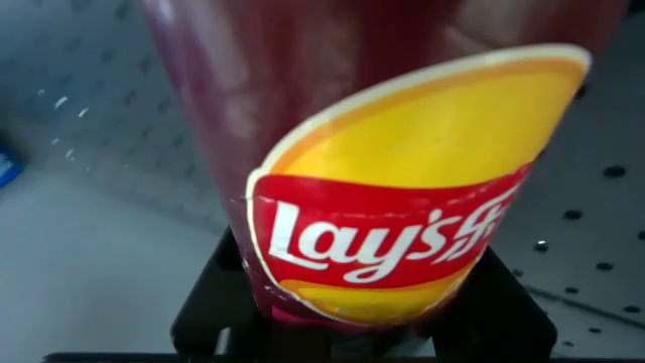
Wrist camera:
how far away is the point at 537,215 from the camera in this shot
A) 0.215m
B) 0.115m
B

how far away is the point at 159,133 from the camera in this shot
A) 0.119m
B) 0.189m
B

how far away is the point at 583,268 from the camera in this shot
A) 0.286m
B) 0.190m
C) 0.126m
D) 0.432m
C

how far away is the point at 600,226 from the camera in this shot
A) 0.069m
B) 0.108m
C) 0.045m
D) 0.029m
B

